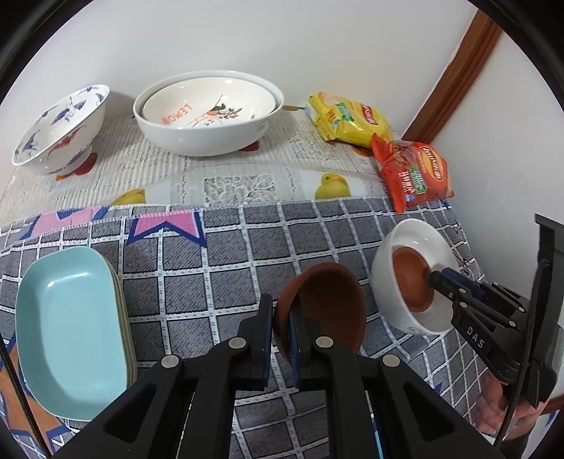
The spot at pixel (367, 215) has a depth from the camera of 25.7 centimeters.
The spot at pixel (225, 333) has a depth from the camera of 16.4 centimeters.
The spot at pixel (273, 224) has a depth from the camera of 22.3 centimeters.
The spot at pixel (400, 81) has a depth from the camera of 33.0 centimeters.
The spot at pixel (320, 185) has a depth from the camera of 25.9 centimeters.
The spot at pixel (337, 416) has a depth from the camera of 4.2 centimeters.
